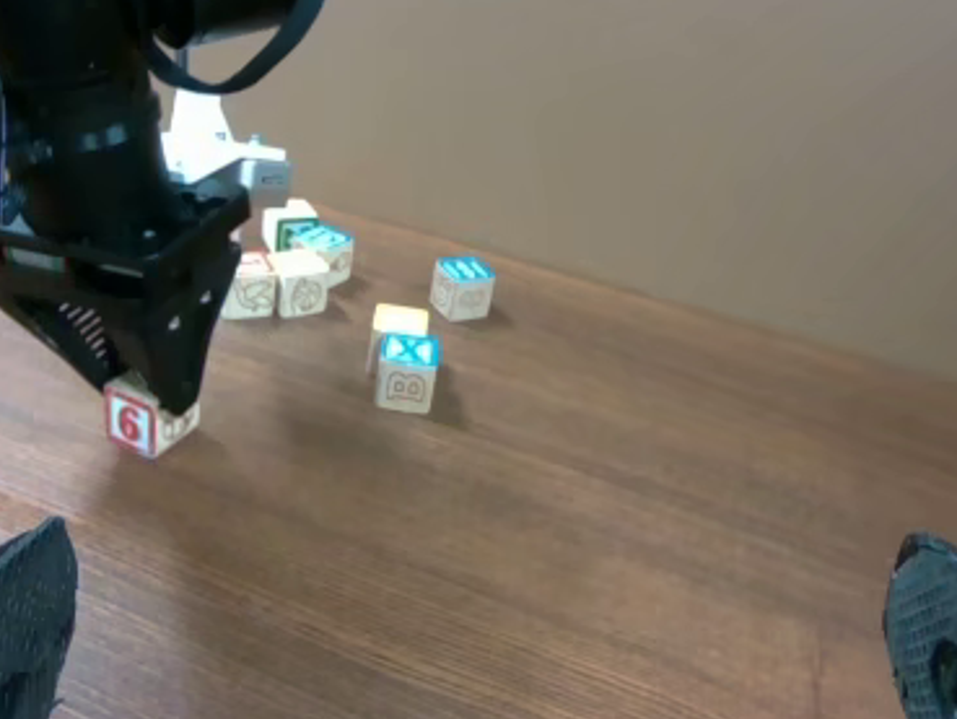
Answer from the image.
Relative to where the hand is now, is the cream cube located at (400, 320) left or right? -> Left.
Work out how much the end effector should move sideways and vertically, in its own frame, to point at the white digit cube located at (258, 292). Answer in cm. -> 13.6 cm to the left; 15.1 cm down.
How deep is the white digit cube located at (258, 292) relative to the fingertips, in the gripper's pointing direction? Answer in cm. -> 37.5 cm.
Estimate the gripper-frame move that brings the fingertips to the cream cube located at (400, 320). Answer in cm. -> 4.8 cm to the left; 15.3 cm down; 34.4 cm forward.
